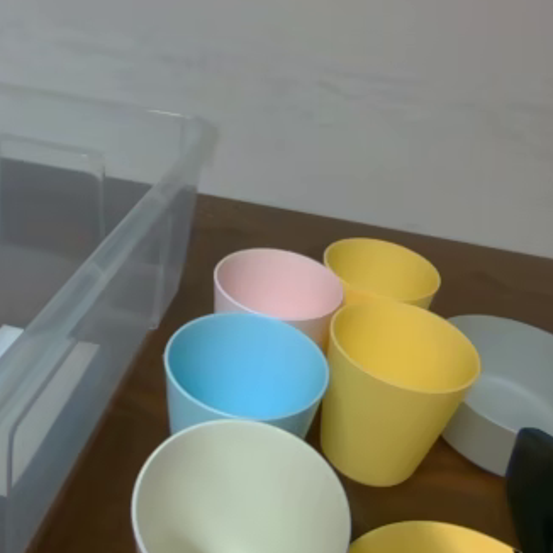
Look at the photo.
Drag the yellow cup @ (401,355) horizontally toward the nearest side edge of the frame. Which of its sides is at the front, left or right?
right

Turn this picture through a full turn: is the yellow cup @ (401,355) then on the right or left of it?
right

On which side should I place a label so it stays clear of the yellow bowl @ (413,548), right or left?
left

